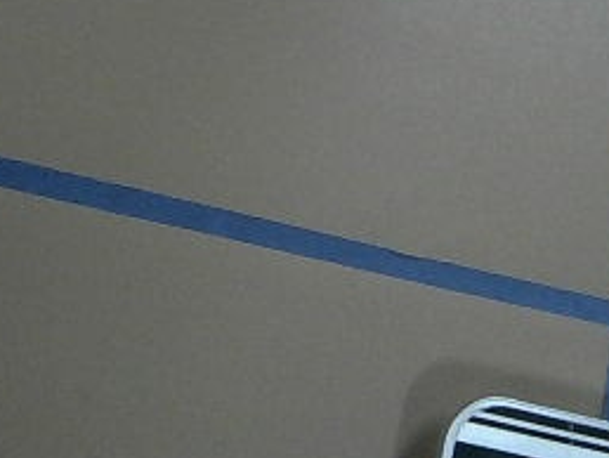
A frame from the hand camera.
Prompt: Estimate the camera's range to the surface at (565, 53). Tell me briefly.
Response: The range from the camera to the surface at (565, 53) is 43.5 cm.

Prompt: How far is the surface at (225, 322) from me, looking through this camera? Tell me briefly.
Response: The surface at (225, 322) sits 39.7 cm from the camera.

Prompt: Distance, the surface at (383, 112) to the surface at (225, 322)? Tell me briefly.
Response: Going straight from the surface at (383, 112) to the surface at (225, 322) covers 9.8 cm.

